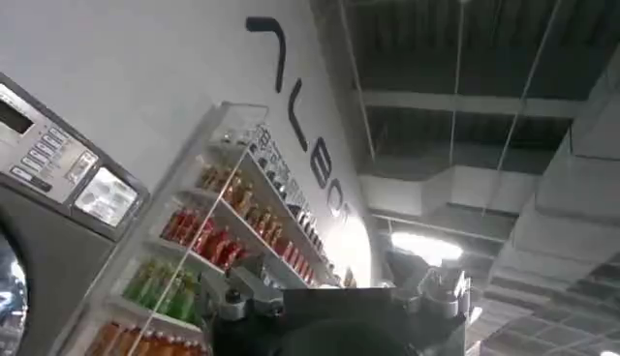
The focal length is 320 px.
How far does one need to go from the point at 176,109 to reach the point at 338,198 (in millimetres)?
2948

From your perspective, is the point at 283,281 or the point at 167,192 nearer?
the point at 167,192

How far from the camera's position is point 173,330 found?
169.9 cm

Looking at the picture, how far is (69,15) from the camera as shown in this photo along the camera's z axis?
1.226m

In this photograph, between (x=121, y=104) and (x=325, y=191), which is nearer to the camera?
(x=121, y=104)

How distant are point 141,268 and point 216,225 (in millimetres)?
461

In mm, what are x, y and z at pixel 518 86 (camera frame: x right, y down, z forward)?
(2140, -1021, 3318)

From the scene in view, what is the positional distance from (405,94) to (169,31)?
293.5 centimetres

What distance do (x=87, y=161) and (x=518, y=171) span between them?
480.2cm

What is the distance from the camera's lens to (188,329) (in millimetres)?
1745

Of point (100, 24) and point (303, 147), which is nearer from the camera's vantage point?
point (100, 24)

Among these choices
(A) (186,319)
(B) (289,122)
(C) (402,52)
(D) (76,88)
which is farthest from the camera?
(C) (402,52)

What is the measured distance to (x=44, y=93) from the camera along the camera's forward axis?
3.909ft

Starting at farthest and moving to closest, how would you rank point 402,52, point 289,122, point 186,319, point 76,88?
point 402,52, point 289,122, point 186,319, point 76,88

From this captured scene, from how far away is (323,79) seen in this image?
339.5cm

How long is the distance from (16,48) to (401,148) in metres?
4.644

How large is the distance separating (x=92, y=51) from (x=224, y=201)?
2.903ft

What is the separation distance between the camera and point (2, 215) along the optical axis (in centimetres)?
48.5

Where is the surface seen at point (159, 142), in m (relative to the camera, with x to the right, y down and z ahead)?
(-0.819, -0.221, 1.694)

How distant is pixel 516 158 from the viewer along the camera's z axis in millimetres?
4310

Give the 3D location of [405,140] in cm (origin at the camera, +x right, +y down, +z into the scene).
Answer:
(146.3, -69.7, 512.2)

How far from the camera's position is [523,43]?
3.331m

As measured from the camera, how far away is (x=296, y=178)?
3.245 metres
